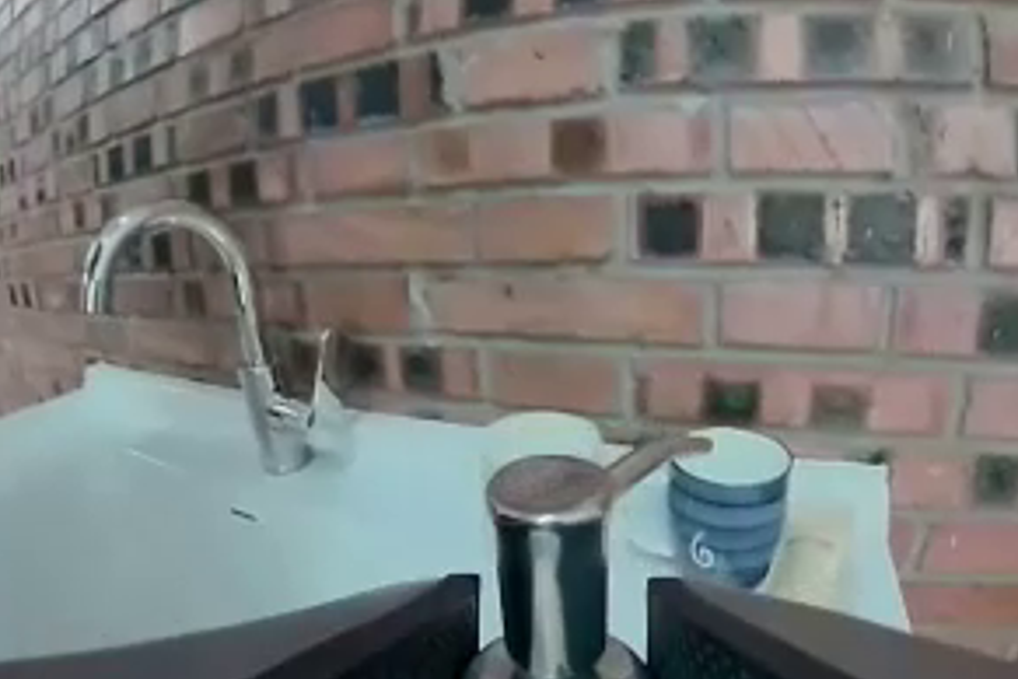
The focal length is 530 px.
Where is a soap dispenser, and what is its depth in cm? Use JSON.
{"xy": [550, 652], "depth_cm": 7.8}
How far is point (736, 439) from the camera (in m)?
0.340
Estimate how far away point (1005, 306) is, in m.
0.307
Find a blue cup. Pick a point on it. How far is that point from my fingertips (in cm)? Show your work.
Where the fingertips would meet: pixel (538, 575), depth ≈ 10.7 cm
Blue cup: pixel (729, 502), depth ≈ 29.1 cm
Forward = object depth − fingertip depth = 29.1 − 10.7 = 18.4 cm
Right of the fingertips ≈ 9.8 cm
Down from the fingertips ≈ 4.9 cm
Total distance = √(forward² + right² + down²) = √(18.4² + 9.8² + 4.9²) = 21.4 cm
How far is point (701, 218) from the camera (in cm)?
36.3
